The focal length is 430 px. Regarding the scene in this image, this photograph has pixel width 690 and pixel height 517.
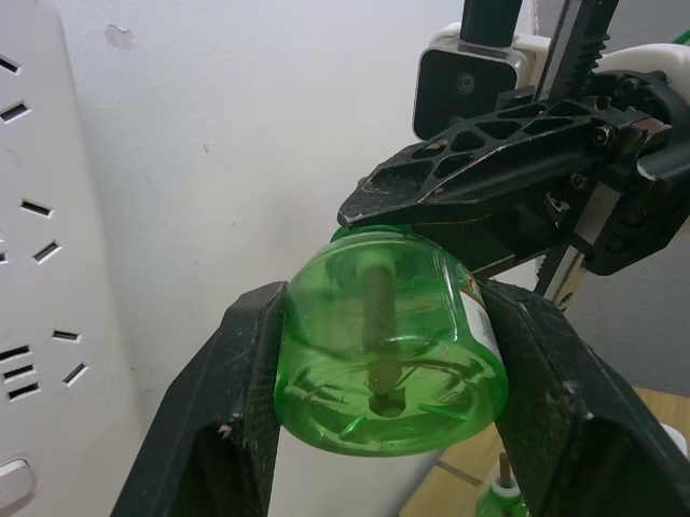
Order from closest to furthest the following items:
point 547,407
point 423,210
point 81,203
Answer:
point 547,407, point 423,210, point 81,203

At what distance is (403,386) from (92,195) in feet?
0.383

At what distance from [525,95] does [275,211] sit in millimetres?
153

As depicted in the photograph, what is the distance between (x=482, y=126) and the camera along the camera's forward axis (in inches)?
4.38

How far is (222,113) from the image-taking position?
215 millimetres

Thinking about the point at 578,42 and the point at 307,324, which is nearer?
the point at 307,324

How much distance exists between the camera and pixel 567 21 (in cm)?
11.0

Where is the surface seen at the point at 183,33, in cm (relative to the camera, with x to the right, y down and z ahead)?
(-7.3, -10.2, 19.5)

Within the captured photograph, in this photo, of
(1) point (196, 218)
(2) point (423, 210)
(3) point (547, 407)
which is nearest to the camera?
(3) point (547, 407)

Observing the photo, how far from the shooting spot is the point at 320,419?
3.11 inches

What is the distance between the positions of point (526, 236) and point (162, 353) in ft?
0.526

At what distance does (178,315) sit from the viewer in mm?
200

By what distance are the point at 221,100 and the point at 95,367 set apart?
0.450 feet

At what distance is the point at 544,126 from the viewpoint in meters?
0.108

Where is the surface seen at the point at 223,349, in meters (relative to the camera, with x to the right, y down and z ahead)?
(-0.019, 0.015, 0.069)

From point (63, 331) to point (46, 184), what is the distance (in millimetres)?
46

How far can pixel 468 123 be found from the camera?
11.2cm

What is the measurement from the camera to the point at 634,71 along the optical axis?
120 mm

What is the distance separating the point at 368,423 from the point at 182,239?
150 millimetres

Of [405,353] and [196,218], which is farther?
[196,218]

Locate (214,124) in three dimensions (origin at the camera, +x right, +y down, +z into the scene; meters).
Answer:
(-0.064, -0.065, 0.212)

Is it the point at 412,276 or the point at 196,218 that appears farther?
the point at 196,218

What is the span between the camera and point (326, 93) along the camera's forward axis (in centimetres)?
27.3
